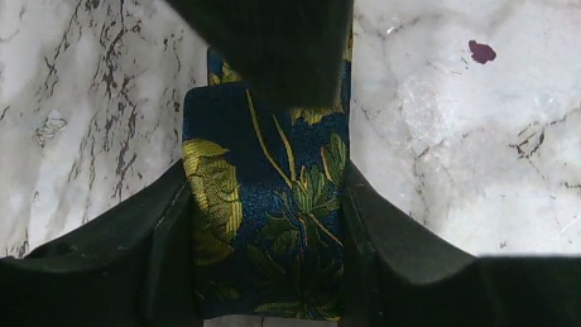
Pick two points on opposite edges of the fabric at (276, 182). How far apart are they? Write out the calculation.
True span ≈ 3.4 cm
Edge pixels: (189, 181), (343, 183)
Apparent span = sqrt((343 - 189)^2 + (183 - 181)^2) = 154 px
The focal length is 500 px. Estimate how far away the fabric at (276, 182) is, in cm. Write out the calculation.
Depth = focal length * true span / apparent span = 500 * 3.4 / 154 = 11.0 cm
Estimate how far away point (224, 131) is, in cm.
11.2
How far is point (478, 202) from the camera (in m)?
0.156
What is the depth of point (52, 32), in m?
0.160
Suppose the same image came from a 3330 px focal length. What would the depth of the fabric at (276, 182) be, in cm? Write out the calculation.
Depth = focal length * true span / apparent span = 3330 * 3.4 / 154 = 73.5 cm
